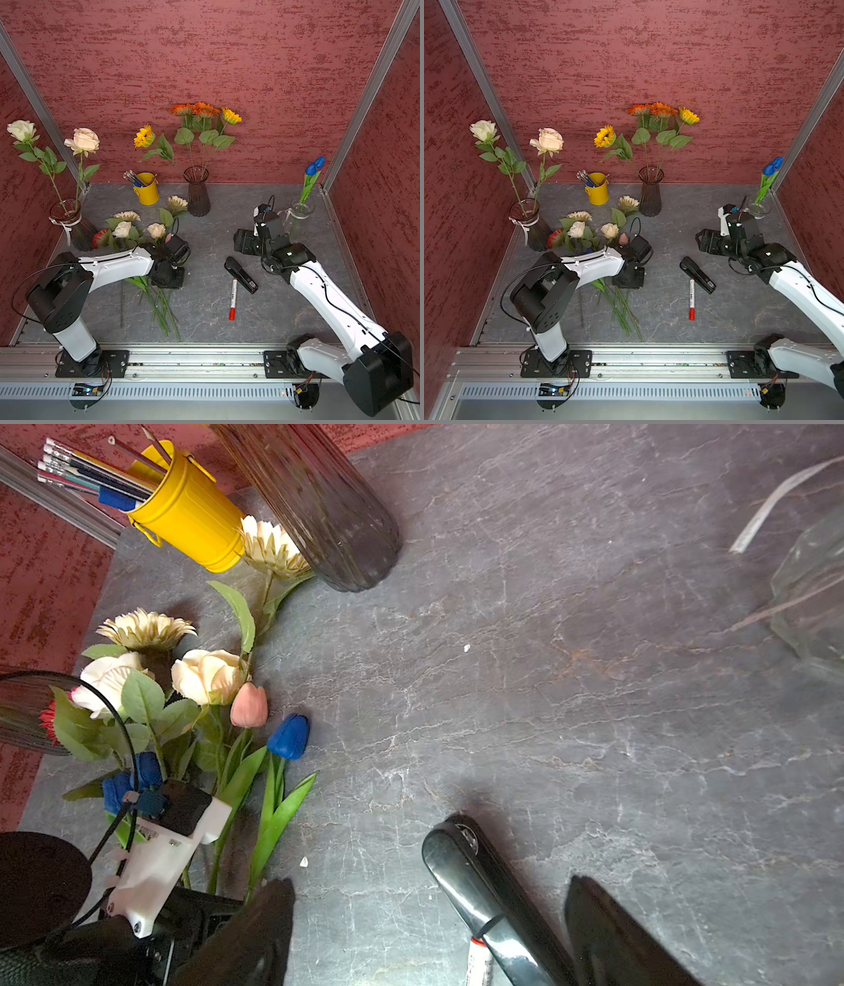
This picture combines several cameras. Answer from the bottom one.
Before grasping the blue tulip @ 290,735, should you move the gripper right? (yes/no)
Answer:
No.
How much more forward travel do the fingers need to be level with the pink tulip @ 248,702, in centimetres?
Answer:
The pink tulip @ 248,702 is 27.0 centimetres ahead.
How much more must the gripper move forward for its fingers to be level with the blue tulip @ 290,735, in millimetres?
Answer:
About 231 millimetres.
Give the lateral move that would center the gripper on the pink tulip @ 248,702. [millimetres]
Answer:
Close to 189 millimetres left.
